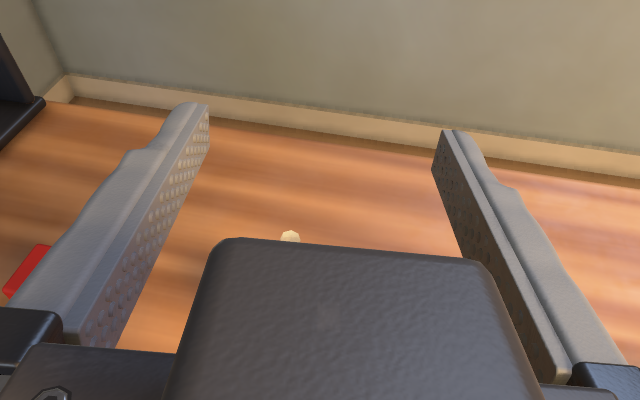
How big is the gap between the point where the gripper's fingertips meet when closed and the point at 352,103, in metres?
1.38

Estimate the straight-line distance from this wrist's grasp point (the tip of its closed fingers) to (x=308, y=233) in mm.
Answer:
221

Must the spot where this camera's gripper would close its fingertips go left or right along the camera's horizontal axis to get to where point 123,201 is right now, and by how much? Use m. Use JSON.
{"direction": "left", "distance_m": 0.046}

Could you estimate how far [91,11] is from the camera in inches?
58.05

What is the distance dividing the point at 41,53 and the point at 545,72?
159.3cm

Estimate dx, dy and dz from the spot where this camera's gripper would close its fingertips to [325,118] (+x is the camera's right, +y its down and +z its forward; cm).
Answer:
(1.7, -25.0, 139.5)

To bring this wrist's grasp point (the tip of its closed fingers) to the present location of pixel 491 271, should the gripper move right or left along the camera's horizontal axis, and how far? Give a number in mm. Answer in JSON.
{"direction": "right", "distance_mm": 40}

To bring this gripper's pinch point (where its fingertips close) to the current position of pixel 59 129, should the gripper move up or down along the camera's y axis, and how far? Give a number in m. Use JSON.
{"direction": "up", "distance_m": 0.049}

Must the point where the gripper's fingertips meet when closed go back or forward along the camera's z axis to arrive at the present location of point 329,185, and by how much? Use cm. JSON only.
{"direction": "forward", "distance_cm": 25.2}

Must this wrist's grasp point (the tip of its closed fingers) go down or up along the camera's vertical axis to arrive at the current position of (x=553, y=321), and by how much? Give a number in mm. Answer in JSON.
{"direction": "down", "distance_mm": 45}

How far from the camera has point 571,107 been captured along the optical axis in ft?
4.46

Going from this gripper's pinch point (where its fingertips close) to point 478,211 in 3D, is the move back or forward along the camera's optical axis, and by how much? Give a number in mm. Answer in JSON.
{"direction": "back", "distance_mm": 44}

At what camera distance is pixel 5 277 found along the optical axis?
353 mm

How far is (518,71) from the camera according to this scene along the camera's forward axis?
4.308 feet

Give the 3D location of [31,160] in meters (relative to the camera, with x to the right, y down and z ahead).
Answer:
(-0.271, -0.037, 0.438)

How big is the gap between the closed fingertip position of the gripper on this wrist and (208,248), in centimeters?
23.2

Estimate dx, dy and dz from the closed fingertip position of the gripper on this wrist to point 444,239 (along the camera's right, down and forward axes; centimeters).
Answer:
(10.0, 5.4, 21.2)

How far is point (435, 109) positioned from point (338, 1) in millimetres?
446

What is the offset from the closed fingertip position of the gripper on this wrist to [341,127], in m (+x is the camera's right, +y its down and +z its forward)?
(0.071, -0.222, 1.408)

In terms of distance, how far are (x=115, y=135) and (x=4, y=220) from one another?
0.12 meters
